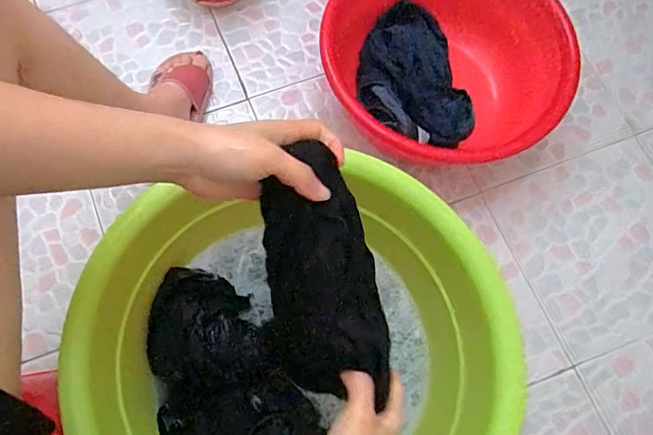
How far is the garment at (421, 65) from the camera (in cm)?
76.9
